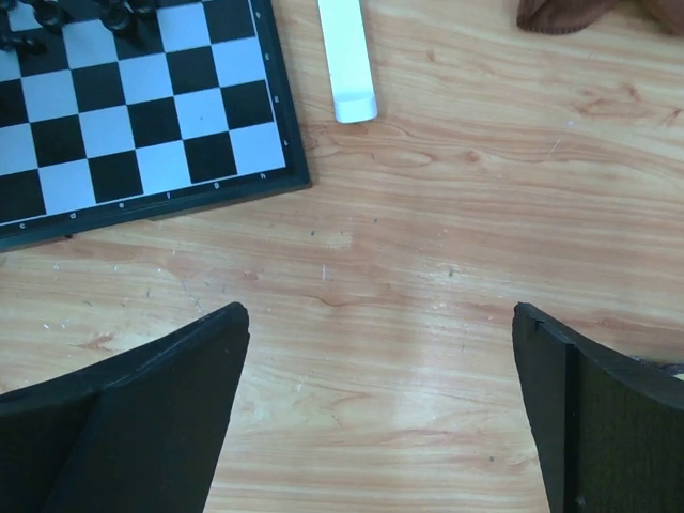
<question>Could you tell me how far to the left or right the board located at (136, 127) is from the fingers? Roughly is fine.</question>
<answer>7 inches left.</answer>
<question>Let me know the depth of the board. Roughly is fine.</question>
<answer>12 inches.</answer>
